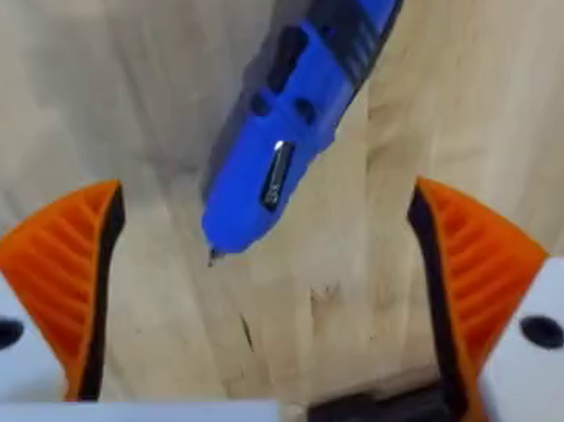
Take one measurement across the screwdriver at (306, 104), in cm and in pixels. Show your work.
Physical size ≈ 4.6 cm
Opposite edges: (263, 83), (339, 121)
Apparent size = √((339 - 263)² + (121 - 83)²) = 85 px
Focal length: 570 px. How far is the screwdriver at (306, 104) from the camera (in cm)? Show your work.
Depth = focal length × physical size / apparent size = 570 × 4.6 / 85 = 30.8 cm
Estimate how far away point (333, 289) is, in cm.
48.1
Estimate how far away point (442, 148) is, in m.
0.399
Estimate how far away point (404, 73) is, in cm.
34.7
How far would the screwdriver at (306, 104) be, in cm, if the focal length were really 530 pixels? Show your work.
Depth = focal length × physical size / apparent size = 530 × 4.6 / 85 = 28.7 cm
